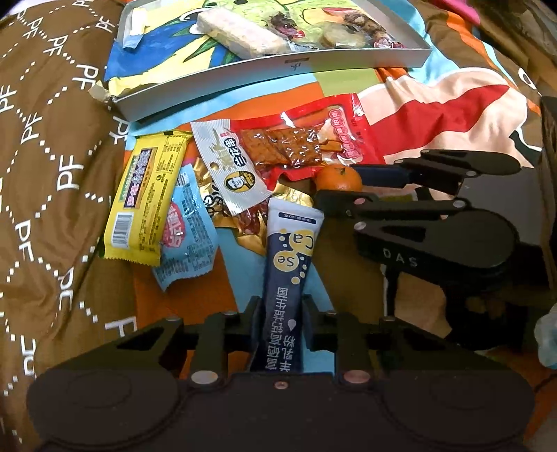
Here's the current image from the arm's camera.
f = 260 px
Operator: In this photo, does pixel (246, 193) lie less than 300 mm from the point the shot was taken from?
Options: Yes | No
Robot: Yes
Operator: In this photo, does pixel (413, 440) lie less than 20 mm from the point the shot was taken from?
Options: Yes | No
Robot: No
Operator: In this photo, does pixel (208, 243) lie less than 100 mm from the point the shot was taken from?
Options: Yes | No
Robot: No
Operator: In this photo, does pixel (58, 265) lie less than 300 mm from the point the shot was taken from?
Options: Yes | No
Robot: Yes
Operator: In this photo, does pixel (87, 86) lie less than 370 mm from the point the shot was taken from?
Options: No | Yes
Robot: Yes
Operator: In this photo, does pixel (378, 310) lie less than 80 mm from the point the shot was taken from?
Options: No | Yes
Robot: No
